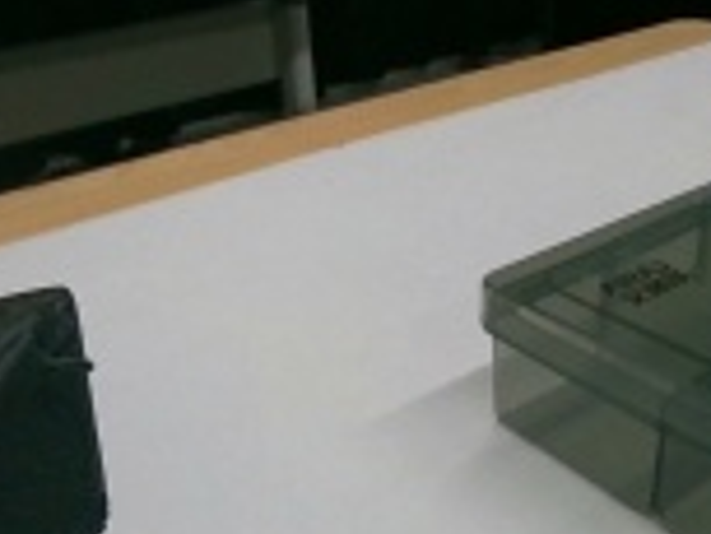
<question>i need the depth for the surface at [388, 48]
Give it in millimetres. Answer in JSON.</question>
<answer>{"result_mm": 2432}</answer>
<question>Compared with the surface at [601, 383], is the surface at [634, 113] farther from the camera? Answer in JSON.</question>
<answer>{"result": true}</answer>
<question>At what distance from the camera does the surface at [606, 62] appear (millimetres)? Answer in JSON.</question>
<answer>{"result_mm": 672}</answer>
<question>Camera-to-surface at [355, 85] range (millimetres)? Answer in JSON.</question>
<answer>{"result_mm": 2418}</answer>
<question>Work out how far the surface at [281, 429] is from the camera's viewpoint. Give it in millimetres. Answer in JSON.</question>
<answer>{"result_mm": 299}</answer>
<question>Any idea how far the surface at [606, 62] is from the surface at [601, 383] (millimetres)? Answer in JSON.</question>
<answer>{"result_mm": 472}</answer>
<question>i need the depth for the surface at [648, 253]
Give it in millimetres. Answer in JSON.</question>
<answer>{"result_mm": 314}</answer>
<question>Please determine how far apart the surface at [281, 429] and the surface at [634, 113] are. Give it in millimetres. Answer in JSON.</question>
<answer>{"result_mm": 320}</answer>
